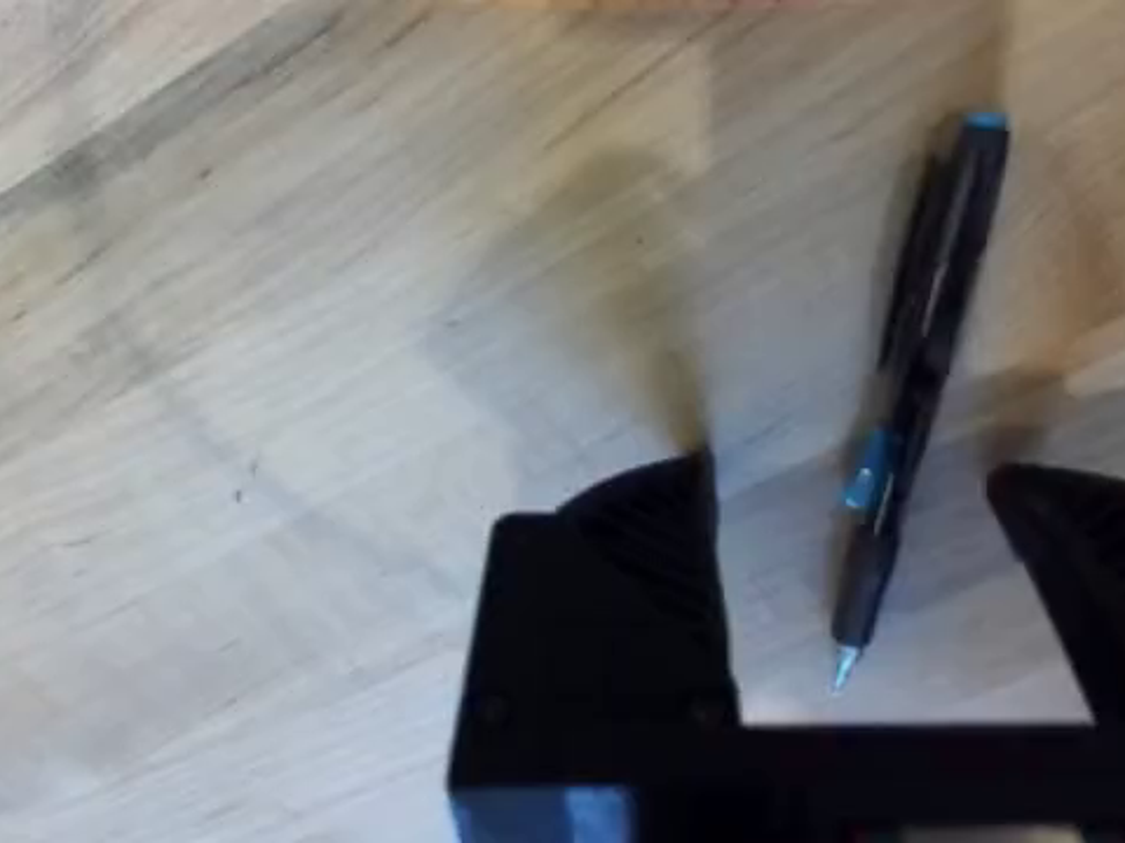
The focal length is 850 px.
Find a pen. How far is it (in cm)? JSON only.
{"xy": [945, 230], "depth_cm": 17.4}
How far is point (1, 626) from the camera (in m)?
0.225
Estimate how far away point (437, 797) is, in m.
0.252
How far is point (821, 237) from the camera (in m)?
0.184
